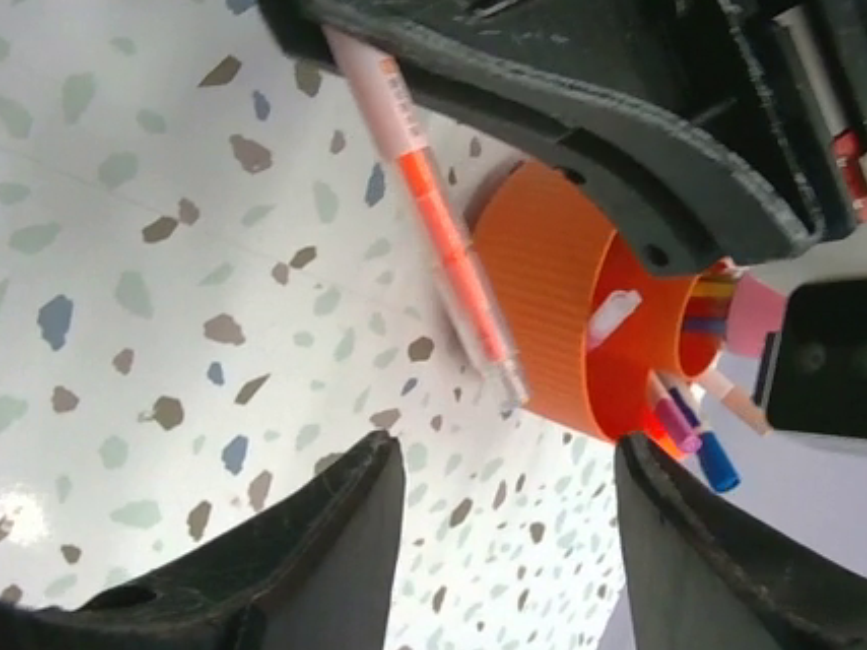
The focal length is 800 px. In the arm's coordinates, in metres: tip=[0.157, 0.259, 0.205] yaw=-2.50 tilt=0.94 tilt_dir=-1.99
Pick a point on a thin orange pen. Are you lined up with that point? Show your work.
Thin orange pen: at (372, 74)
Going straight down, the gripper lands at: (52, 224)
Gap right in the picture ≈ 0.010 m
Gap up in the picture ≈ 0.061 m
Picture right, in the arm's axes = (cos(yaw), sin(yaw)) = (cos(-2.50), sin(-2.50)) = (-0.801, -0.598)
Picture up, in the arm's axes = (-sin(yaw), cos(yaw)) = (0.598, -0.801)
Move = gap right * picture right + gap up * picture up = 0.010 * (-0.801, -0.598) + 0.061 * (0.598, -0.801) = (0.028, -0.055) m
Goal = tip + move = (0.157, 0.259) + (0.028, -0.055) = (0.185, 0.204) m
Length of the move = sqrt(0.028^2 + (-0.055)^2) = 0.062 m
Lined up (within 0.02 m)? 0.062 >= 0.02, so no
